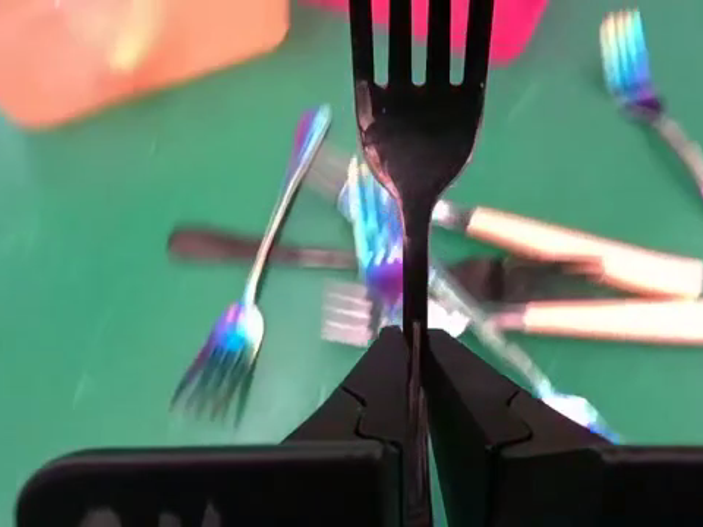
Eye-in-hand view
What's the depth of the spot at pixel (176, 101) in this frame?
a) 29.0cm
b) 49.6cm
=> a
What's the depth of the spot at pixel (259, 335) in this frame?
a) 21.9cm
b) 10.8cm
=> a
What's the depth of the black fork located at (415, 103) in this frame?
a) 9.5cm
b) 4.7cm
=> a
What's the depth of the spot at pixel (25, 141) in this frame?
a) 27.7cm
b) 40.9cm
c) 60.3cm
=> a
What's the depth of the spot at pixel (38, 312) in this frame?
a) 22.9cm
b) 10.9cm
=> a
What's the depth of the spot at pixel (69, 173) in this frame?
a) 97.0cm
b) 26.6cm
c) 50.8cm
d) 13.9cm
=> b
